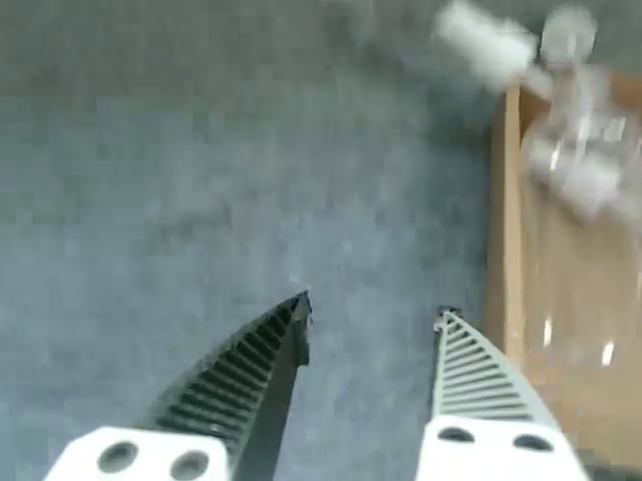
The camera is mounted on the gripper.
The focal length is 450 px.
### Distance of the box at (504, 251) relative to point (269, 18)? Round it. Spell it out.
eight inches

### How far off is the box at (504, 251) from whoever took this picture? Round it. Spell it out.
six inches

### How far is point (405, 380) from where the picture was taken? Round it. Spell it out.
seven inches

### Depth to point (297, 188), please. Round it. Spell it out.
nine inches

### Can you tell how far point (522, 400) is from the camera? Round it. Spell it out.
three inches

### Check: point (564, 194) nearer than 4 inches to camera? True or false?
false

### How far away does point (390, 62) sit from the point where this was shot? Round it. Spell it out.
ten inches

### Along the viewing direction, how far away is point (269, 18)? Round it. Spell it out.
eleven inches

